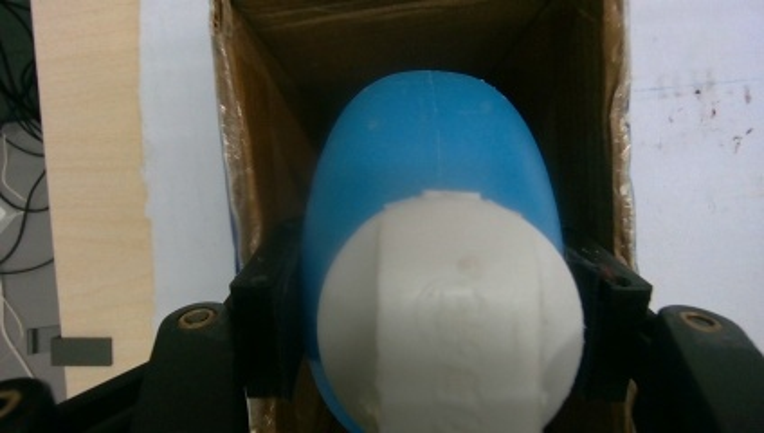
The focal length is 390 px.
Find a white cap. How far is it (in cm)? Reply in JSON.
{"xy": [453, 320], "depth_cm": 5.5}
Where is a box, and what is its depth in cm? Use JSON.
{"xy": [303, 49], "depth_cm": 12.9}
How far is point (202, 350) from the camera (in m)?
0.060
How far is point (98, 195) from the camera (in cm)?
27.4
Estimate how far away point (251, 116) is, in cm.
10.4
